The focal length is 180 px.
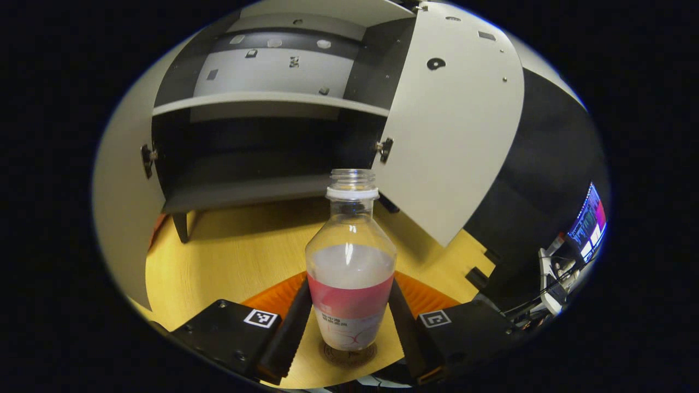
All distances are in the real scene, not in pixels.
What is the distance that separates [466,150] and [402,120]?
14.0 cm

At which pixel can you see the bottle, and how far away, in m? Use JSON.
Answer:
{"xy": [350, 267], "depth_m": 0.090}

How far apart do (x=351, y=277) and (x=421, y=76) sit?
1.179ft

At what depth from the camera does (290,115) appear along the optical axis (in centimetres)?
42.0

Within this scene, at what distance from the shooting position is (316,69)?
385 mm

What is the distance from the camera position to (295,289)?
10.6 cm

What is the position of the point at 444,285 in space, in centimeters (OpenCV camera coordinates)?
(20.7, 21.3, 29.4)

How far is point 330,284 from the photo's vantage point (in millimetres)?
90

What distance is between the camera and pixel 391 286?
11.6cm

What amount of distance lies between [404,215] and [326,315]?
1.403ft

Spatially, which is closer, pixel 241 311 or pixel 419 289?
pixel 241 311

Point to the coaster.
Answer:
(348, 353)

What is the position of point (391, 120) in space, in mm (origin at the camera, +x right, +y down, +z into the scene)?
(83, -175, 304)

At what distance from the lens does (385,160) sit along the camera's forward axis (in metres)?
0.331

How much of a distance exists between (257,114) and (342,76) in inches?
12.04

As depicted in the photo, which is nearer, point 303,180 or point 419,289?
point 419,289

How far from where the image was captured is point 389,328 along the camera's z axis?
0.195 metres

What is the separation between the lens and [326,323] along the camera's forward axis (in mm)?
102

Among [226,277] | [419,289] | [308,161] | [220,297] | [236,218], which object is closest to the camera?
[419,289]
